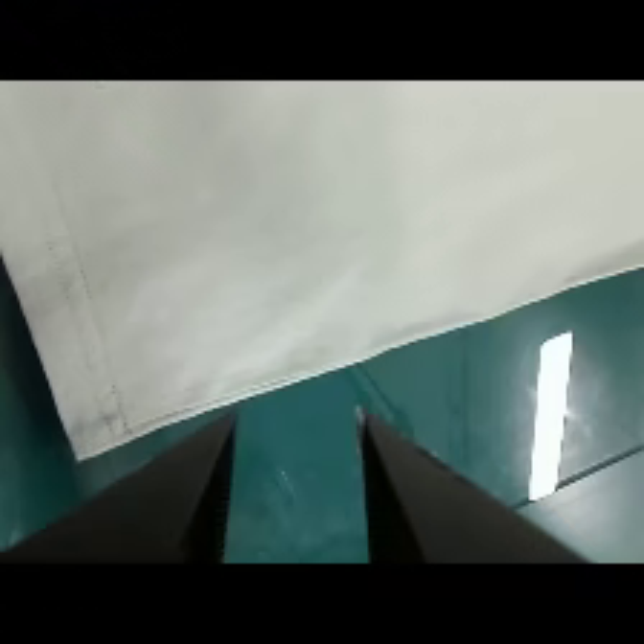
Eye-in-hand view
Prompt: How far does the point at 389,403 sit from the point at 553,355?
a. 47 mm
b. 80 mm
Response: b

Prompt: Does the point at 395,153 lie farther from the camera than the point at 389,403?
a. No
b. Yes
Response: a

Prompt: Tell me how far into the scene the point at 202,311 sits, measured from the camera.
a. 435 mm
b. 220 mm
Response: b

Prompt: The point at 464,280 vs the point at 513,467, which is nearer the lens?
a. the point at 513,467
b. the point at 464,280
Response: b

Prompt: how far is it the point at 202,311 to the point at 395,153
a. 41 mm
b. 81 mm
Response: b

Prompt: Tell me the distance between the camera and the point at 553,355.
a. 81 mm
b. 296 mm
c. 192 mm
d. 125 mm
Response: b

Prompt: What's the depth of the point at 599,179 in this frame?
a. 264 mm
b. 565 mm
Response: a

